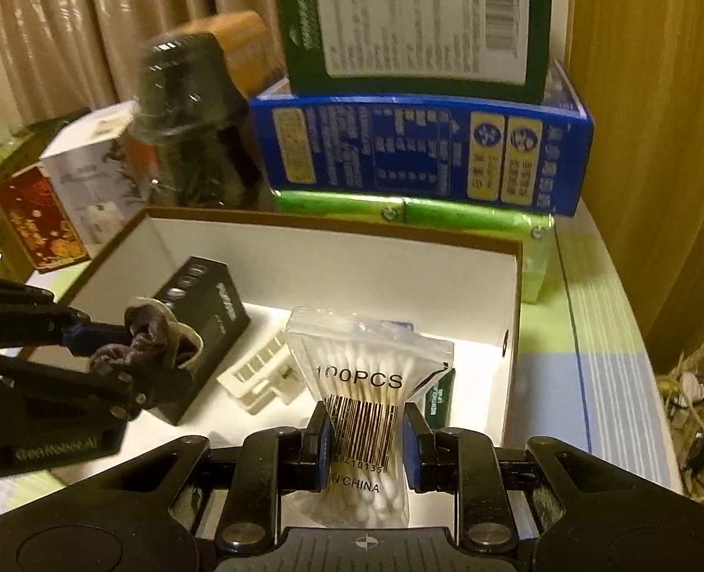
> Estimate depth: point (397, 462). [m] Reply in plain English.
Point (397, 462) sits 0.118 meters from the camera.
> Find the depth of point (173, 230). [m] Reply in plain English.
Measured from the camera, point (173, 230) is 0.373 meters away.
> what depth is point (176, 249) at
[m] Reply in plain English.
Looking through the camera, point (176, 249) is about 0.390 meters away.
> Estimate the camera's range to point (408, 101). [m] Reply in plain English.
The depth at point (408, 101) is 0.294 meters.
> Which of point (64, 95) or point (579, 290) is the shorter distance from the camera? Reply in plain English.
Comparing point (64, 95) with point (579, 290), the nearer to the camera is point (579, 290).
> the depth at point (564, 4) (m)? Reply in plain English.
The depth at point (564, 4) is 0.370 meters.
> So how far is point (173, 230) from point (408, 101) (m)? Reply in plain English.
The distance separating point (173, 230) and point (408, 101) is roughly 0.240 meters.
